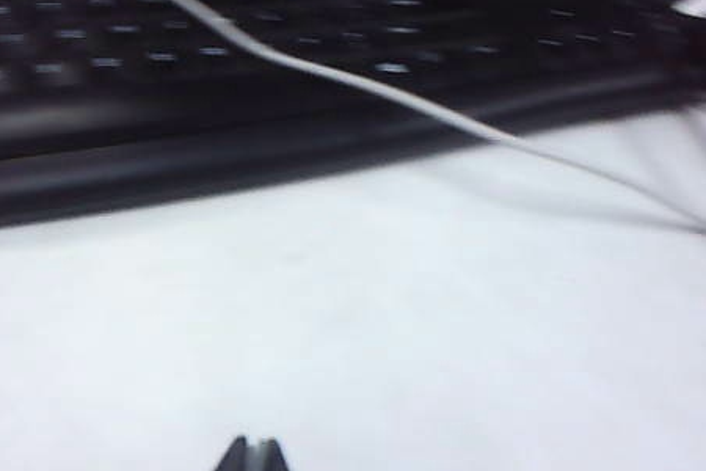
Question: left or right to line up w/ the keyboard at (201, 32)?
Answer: left

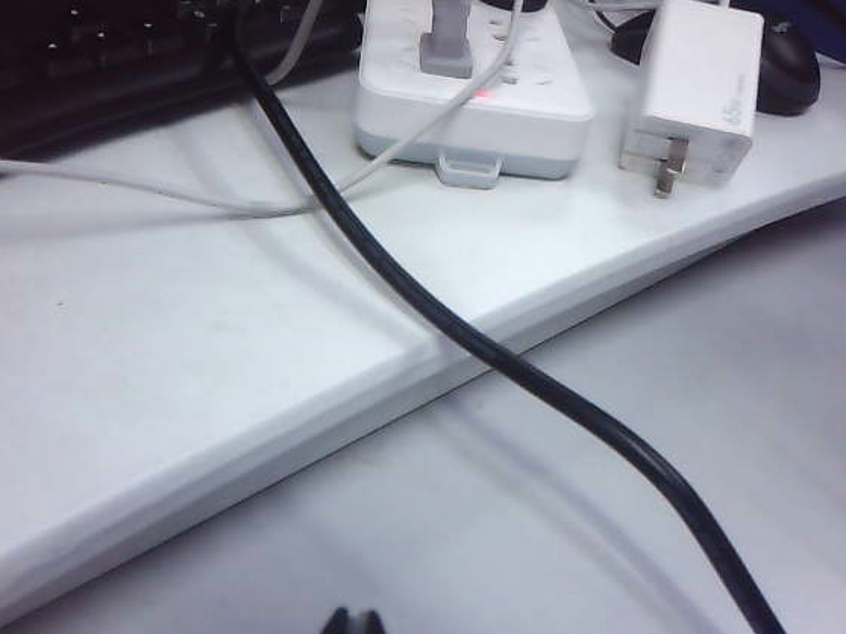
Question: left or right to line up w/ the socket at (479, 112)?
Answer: right

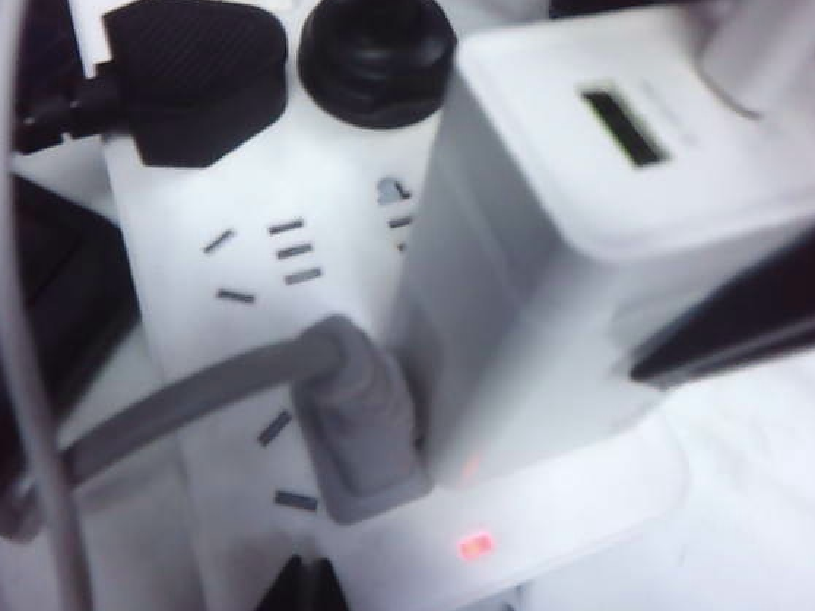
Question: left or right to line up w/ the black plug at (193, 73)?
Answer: left

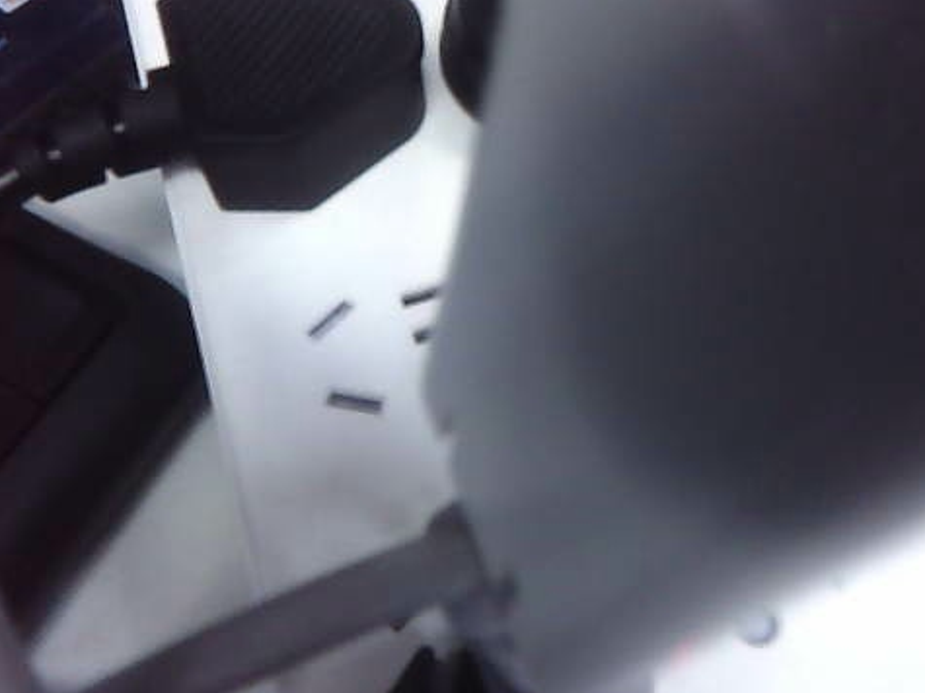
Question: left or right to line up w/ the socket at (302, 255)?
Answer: left

